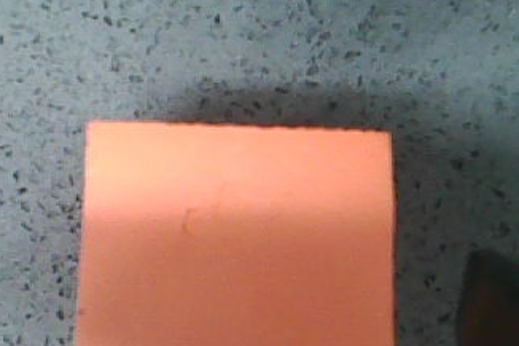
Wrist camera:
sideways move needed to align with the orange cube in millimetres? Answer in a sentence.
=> It's 3 mm right.
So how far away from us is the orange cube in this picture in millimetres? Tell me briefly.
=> 147 mm.
